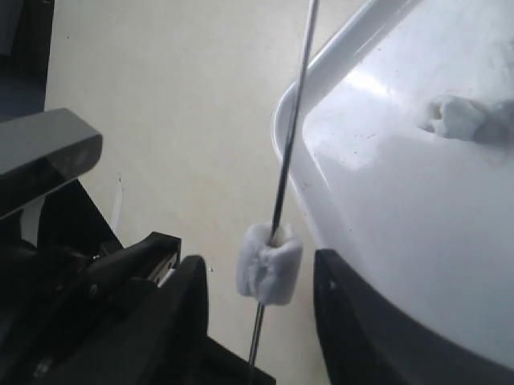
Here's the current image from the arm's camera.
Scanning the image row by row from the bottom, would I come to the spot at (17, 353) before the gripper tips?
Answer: Yes.
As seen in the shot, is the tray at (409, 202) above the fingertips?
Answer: Yes.
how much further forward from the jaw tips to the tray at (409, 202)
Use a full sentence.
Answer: Along the gripper's pointing direction, the tray at (409, 202) lies ahead of the fingertips by 7.6 cm.
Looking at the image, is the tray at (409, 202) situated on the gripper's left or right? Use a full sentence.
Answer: From the hand's current position, the tray at (409, 202) is to the right.
